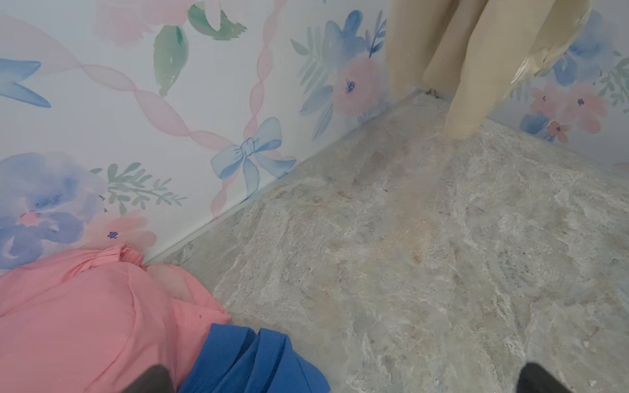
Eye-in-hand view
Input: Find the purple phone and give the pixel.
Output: No purple phone visible
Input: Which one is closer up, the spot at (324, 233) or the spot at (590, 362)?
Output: spot at (590, 362)
